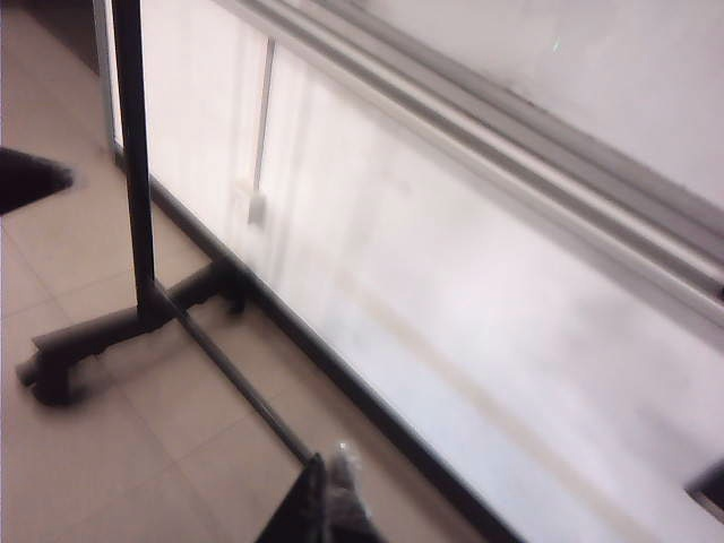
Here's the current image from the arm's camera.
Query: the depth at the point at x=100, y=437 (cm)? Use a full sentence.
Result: The z-distance from the camera to the point at x=100, y=437 is 116.7 centimeters.
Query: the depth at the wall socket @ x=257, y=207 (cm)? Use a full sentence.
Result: The z-distance from the camera to the wall socket @ x=257, y=207 is 136.5 centimeters.
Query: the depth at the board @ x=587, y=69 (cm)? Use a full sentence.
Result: The z-distance from the camera to the board @ x=587, y=69 is 41.4 centimeters.
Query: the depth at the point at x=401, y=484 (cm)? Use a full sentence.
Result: The z-distance from the camera to the point at x=401, y=484 is 127.7 centimeters.
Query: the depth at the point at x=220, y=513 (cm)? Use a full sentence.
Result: The z-distance from the camera to the point at x=220, y=513 is 111.2 centimeters.
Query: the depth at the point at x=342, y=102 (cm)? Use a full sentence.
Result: The z-distance from the camera to the point at x=342, y=102 is 102.5 centimeters.
